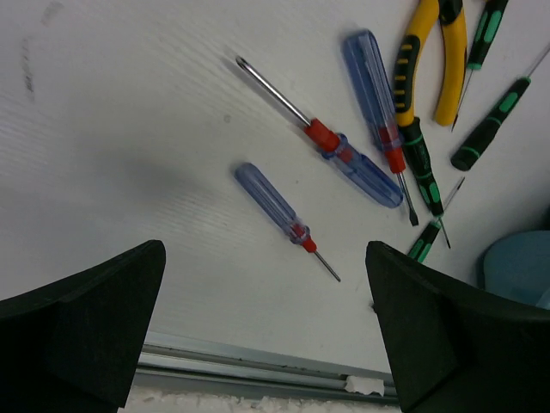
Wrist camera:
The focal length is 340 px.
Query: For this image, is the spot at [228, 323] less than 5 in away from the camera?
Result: Nope
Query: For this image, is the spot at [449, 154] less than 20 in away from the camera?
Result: Yep
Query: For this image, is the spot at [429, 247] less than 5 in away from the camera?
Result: Nope
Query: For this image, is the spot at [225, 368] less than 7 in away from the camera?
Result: Nope
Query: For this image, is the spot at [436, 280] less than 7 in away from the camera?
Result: Yep
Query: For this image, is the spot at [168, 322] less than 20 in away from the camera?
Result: Yep
